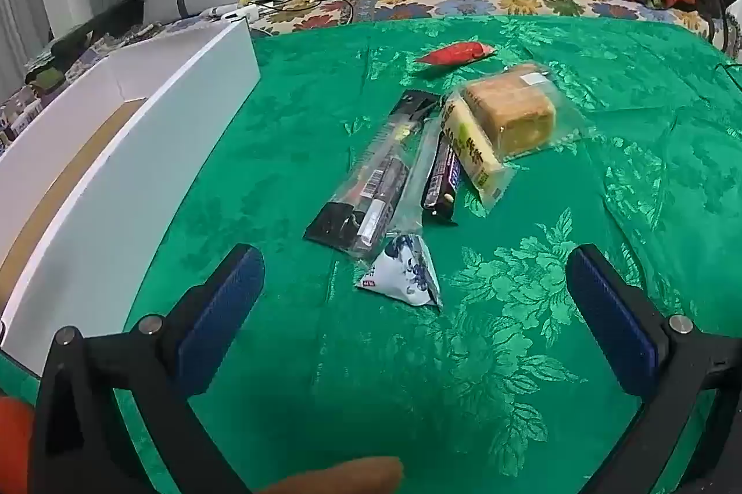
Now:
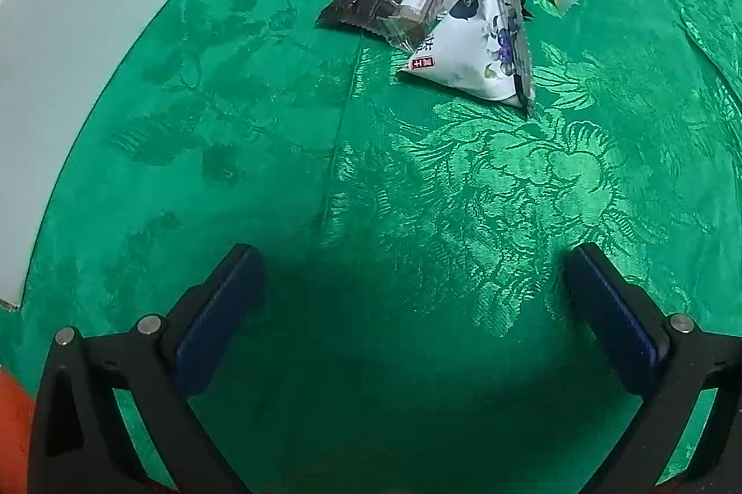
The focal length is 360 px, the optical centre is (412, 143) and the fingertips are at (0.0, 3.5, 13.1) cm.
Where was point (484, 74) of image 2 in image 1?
[406, 292]
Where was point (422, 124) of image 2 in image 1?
[370, 322]
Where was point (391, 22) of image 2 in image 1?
[350, 250]
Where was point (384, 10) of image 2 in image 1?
[349, 232]
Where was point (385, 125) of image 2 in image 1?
[347, 322]
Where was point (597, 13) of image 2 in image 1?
[520, 201]
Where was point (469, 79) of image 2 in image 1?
[397, 294]
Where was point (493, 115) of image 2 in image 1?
[417, 312]
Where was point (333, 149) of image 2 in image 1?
[314, 339]
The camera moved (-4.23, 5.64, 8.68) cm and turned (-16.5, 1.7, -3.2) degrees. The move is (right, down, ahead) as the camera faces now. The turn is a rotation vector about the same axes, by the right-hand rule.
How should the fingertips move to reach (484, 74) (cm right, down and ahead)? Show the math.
In image 1: (406, 292)
Lens distortion: too large to triangulate
Estimated depth ≈ 14.0 cm
Right of the camera = (x - centre x) × depth / focal length = (484 - 412) × 14.0 / 360 = 2.8 cm
Down from the camera = (y - centre y) × depth / focal length = (74 - 143) × 14.0 / 360 = -2.7 cm
From the fingertips = (right, down, depth) - fingertips = (2.8, -2.7, 14.0) - (0.0, 3.5, 13.1) = (2.8, -6.2, 0.9) cm
If I closed now, would that point be between the fingertips? no
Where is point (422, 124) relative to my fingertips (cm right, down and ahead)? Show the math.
In image 1: (370, 322)
Lens distortion: too large to triangulate
Estimated depth ≈ 14.7 cm
Right of the camera = (x - centre x) × depth / focal length = (422 - 412) × 14.7 / 360 = 0.4 cm
Down from the camera = (y - centre y) × depth / focal length = (124 - 143) × 14.7 / 360 = -0.8 cm
From the fingertips = (right, down, depth) - fingertips = (0.4, -0.8, 14.7) - (0.0, 3.5, 13.1) = (0.4, -4.3, 1.6) cm
If I closed now, would that point be between the fingertips? no
